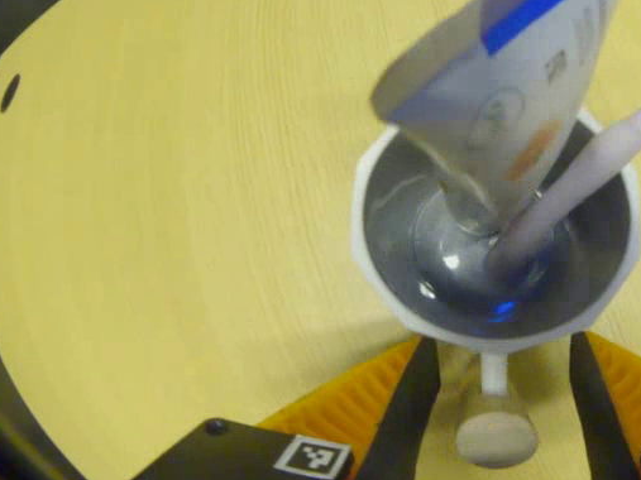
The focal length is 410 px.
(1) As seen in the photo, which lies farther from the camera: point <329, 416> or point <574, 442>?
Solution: point <574, 442>
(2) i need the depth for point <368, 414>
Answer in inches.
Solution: 3.9
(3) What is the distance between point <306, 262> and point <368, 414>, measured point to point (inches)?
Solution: 4.5
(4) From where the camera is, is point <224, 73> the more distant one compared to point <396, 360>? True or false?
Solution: true
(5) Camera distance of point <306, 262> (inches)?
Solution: 8.1
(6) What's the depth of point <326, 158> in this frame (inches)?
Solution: 8.0
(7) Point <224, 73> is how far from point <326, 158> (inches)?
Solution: 3.9
